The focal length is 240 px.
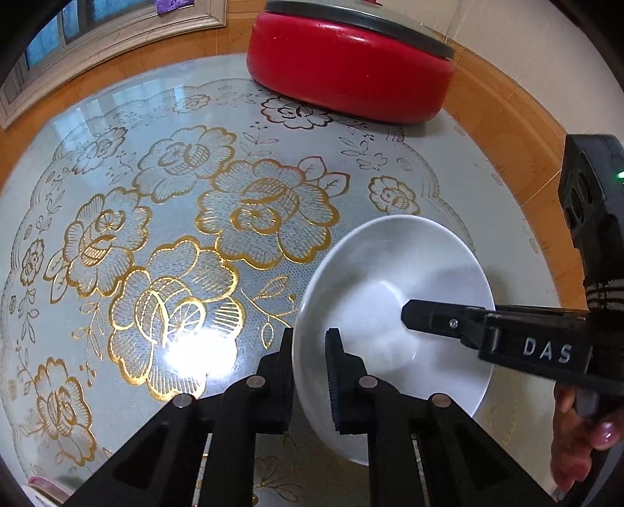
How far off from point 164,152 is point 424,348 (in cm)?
28.9

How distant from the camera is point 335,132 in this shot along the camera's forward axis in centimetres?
24.2

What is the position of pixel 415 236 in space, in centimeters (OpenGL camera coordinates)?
(5.2, 1.7, -11.0)

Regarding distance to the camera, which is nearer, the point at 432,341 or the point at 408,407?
the point at 408,407

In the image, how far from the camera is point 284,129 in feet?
0.755

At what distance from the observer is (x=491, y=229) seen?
230 mm

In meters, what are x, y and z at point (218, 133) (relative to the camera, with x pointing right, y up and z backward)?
(-0.099, 0.149, -0.215)

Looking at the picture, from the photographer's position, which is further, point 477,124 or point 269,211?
point 477,124

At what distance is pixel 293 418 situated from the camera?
129 mm

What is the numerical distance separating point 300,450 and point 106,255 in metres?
0.207

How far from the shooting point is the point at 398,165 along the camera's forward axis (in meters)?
0.237

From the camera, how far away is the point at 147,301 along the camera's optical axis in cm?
14.0

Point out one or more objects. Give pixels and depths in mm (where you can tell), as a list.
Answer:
- grey lid (403, 25)
- white bowl (390, 312): 133 mm
- round table (175, 218): 169 mm

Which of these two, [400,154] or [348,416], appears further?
[400,154]

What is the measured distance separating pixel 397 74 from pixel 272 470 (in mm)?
378

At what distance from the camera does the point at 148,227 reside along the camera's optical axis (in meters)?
0.161

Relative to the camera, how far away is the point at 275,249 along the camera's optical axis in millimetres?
172

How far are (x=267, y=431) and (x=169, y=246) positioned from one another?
150mm
